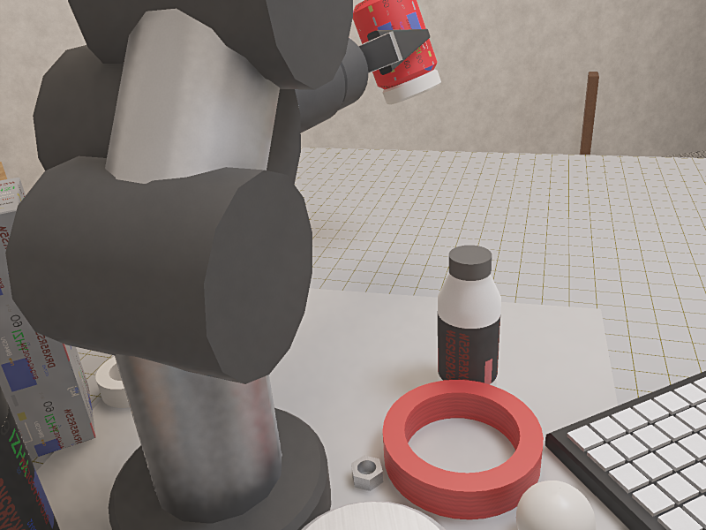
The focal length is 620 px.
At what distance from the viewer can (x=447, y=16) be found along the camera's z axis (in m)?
2.71

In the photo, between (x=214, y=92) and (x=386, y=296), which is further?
(x=386, y=296)

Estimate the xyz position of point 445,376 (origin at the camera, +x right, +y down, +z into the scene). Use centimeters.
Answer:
(7.0, 8.5, 47.1)

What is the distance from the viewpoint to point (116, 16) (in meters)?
0.30

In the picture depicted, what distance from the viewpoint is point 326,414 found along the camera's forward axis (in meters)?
0.47

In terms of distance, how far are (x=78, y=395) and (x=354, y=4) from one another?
2.47 m

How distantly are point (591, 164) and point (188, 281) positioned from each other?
31.55 inches

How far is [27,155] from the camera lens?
8.477ft

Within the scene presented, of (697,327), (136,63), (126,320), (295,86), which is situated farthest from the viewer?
(697,327)

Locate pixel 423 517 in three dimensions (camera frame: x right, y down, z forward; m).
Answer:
(0.028, 0.102, 0.251)

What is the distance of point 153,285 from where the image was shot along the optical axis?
25.8 cm

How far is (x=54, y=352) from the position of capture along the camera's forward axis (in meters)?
0.43

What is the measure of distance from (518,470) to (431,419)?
0.287 feet

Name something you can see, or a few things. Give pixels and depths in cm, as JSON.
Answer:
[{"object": "bottle", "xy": [469, 318], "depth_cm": 43.6}, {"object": "jar", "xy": [416, 65], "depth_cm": 56.6}, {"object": "nut", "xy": [367, 466], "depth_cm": 41.8}]

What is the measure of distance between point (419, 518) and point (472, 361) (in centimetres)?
21.3

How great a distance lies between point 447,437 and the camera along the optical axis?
443 mm

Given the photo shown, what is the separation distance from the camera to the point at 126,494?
37.0 cm

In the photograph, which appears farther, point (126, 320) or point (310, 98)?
point (310, 98)
